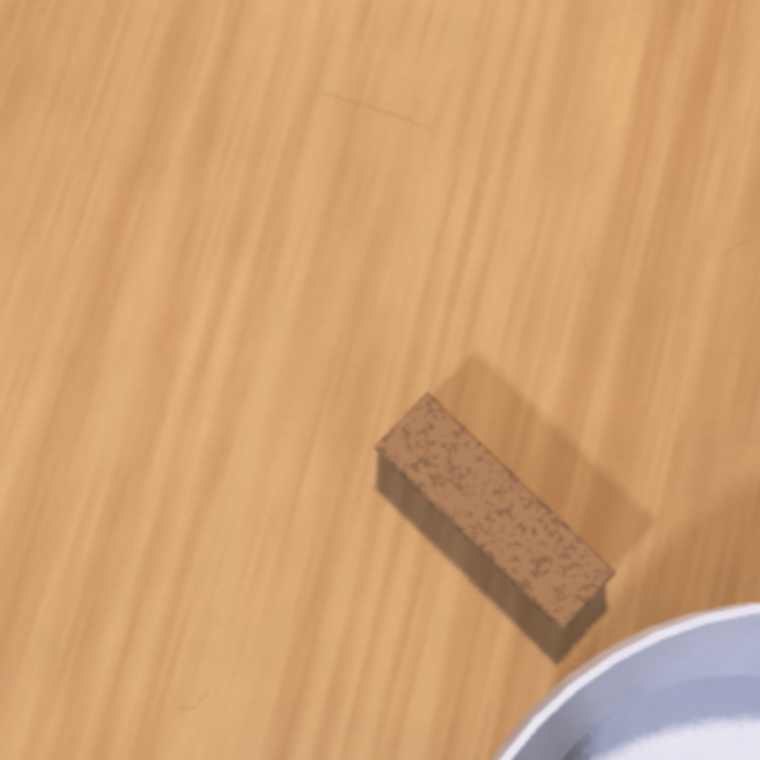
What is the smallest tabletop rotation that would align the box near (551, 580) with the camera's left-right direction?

44 degrees

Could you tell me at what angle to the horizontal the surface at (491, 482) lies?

0 degrees

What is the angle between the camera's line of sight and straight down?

7 degrees

